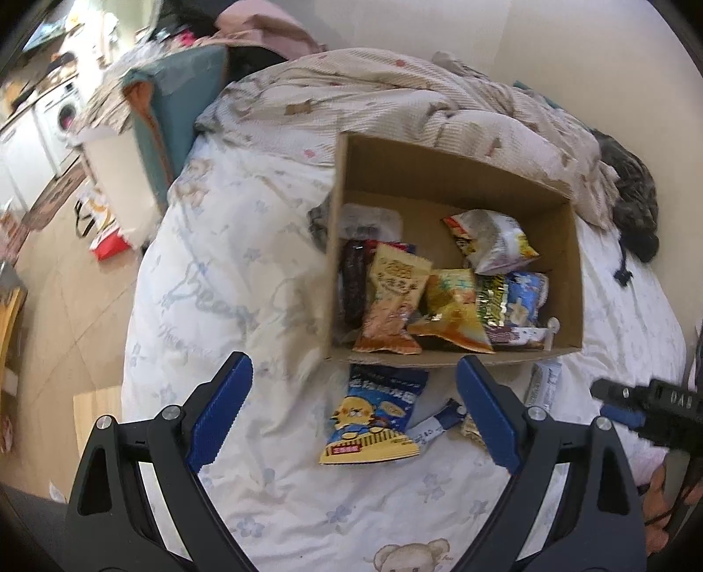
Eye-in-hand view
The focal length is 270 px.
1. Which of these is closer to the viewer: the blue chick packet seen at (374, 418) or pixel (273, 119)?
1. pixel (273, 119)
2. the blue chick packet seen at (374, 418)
2.
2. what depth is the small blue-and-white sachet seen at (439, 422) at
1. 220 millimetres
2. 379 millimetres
1.
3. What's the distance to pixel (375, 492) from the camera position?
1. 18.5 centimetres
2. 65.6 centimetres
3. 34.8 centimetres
1.
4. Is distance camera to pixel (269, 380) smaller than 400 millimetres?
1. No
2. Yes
2.
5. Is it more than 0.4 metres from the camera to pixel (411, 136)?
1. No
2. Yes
2.
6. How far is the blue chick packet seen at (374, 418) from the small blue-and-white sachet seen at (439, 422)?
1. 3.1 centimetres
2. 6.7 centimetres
2.
